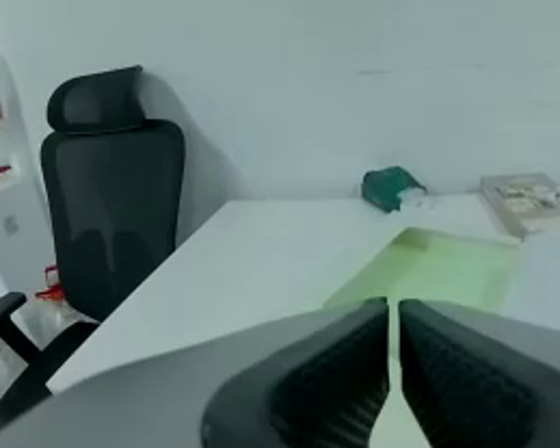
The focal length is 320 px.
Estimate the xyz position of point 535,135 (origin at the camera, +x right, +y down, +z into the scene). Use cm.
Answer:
(62.0, -19.4, 61.8)

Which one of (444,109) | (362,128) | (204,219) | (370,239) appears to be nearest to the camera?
(370,239)

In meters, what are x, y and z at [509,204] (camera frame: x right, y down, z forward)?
(0.456, -0.019, 0.557)

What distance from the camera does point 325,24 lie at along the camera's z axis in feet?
2.213

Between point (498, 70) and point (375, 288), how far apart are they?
1.914 ft

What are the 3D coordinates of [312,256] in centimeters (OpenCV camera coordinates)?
(6.1, 6.3, 65.0)

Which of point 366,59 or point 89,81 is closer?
point 366,59

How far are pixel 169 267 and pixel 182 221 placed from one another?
0.391 meters

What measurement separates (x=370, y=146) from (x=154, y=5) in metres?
0.706

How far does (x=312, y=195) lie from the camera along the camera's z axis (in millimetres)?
885

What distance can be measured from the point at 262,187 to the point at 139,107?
39.1 cm

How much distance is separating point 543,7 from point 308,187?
767mm

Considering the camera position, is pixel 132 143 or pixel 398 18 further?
pixel 132 143

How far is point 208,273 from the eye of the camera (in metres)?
0.664

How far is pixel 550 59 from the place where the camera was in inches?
20.66

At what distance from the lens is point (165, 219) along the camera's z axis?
0.900m

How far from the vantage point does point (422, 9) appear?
0.582 metres

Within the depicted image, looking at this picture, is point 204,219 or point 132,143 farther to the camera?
point 204,219

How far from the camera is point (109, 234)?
0.970 meters

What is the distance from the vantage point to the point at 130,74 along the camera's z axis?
0.839 meters

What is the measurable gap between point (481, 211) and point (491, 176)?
0.437ft

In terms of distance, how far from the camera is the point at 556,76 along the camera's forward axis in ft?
1.761

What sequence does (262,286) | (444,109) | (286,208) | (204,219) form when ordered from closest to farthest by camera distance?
(262,286) → (444,109) → (286,208) → (204,219)
